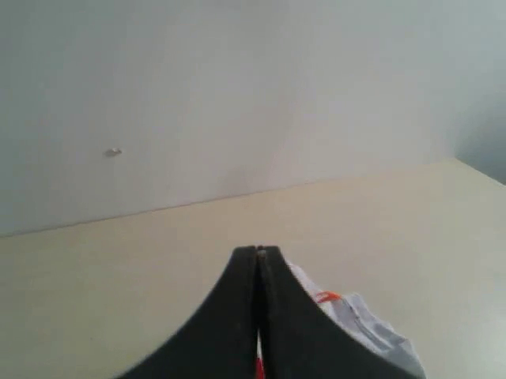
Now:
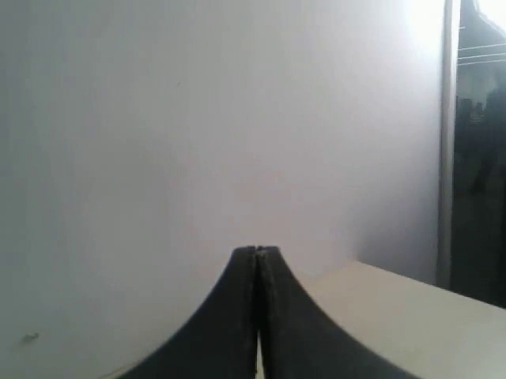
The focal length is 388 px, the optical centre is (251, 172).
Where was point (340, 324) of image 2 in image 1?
[425, 220]
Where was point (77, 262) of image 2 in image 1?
[168, 88]
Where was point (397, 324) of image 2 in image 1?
[491, 237]
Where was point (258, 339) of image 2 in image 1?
on the gripper
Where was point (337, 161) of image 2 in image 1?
[482, 37]
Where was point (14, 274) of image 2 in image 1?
[104, 84]
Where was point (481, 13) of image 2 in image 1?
out of view
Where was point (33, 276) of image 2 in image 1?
[122, 91]
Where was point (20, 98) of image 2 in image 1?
out of view
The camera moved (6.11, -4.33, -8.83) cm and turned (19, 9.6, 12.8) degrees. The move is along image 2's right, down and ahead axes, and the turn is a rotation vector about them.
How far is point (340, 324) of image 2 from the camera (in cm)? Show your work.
In image 1: (425, 220)
Lens distortion: small
With the camera's turn undone = (425, 220) rotated by (-19, -9.6, -12.8) degrees = (383, 318)
Shift in x = 383 - 340 = 43 px
Pixels from centre = 383 - 251 = 132 px
Depth = (focal length · move right - pixels from centre · move ahead) / shift = (388 · 6.11 - 132 · (-8.83)) / 43 = (2370.68 - (-1165.56)) / 43 = 3536.24 / 43 = 82.2 cm
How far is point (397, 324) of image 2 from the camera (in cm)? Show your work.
In image 1: (491, 237)
Lens distortion: small
With the camera's turn undone = (491, 237) rotated by (-19, -9.6, -12.8) degrees = (448, 318)
Shift in x = 448 - 397 = 51 px
Pixels from centre = 448 - 251 = 197 px
Depth = (focal length · move right - pixels from centre · move ahead) / shift = (388 · 6.11 - 197 · (-8.83)) / 51 = (2370.68 - (-1739.51)) / 51 = 4110.19 / 51 = 80.6 cm
